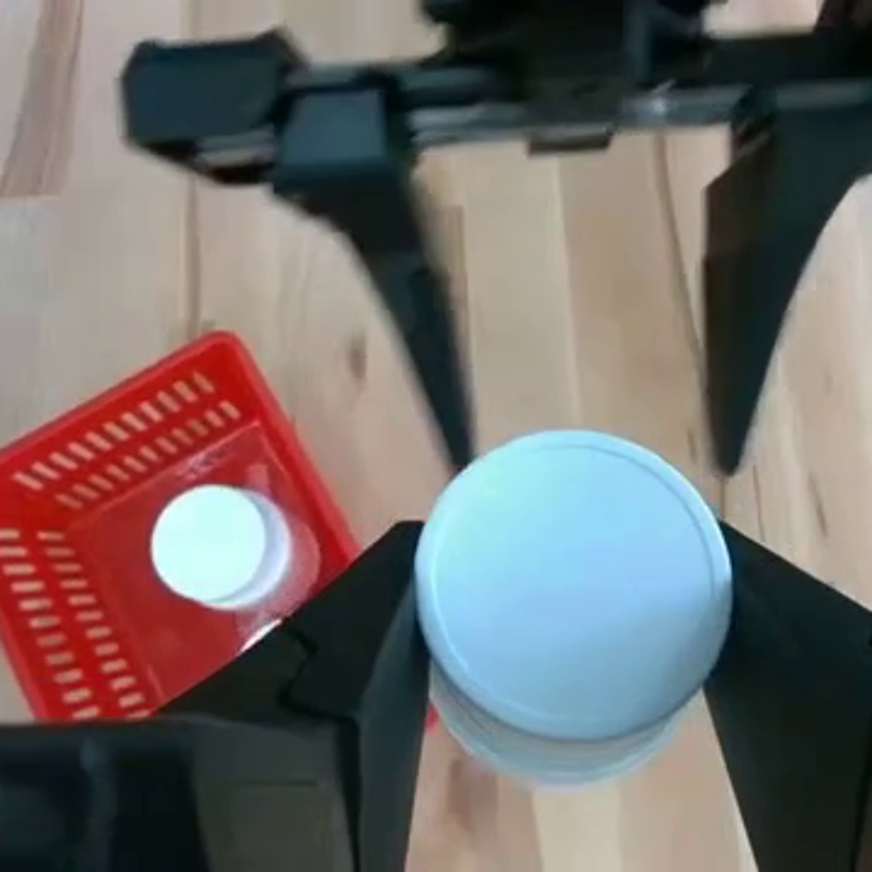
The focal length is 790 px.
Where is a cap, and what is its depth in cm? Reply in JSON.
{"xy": [572, 568], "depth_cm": 8.6}
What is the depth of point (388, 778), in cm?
7.7
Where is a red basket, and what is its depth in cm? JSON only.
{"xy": [52, 507], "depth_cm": 30.0}
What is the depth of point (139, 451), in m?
0.302
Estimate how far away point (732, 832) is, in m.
0.292
